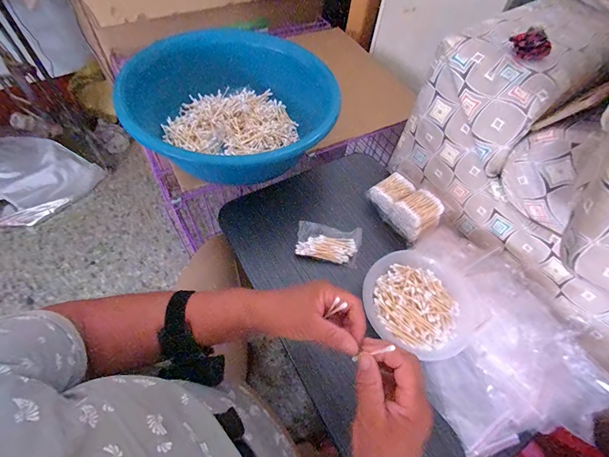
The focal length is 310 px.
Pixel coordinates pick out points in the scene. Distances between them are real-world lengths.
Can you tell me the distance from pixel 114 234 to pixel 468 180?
1076mm

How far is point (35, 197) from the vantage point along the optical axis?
3.408 feet

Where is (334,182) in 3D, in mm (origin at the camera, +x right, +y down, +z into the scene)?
(70, -107, 701)

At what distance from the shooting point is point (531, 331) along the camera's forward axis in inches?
17.73

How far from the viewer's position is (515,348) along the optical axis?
1.474 feet

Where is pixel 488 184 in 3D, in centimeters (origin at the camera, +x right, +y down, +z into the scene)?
(31.1, -7.5, 51.5)

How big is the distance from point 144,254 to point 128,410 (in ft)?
3.06

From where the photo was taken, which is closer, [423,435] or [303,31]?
[423,435]

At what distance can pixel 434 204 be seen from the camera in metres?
0.56

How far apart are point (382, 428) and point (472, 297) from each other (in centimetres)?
31.5

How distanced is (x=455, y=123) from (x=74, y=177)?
1.25 m

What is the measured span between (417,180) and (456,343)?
0.33m

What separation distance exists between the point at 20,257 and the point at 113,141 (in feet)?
1.71

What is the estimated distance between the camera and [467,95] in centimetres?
45.9

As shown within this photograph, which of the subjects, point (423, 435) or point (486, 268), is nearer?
point (423, 435)

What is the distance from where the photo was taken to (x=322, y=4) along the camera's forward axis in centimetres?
99.3

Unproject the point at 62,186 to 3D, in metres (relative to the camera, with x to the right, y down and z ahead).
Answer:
(-0.863, -0.150, 1.088)

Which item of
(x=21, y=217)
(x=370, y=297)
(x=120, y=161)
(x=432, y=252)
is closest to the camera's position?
(x=370, y=297)

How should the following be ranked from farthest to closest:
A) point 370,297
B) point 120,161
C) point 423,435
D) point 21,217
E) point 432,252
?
point 120,161, point 21,217, point 432,252, point 370,297, point 423,435

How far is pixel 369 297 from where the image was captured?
47.8 cm

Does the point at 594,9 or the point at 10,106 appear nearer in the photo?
the point at 594,9

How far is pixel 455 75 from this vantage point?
461mm

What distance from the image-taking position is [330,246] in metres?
0.55
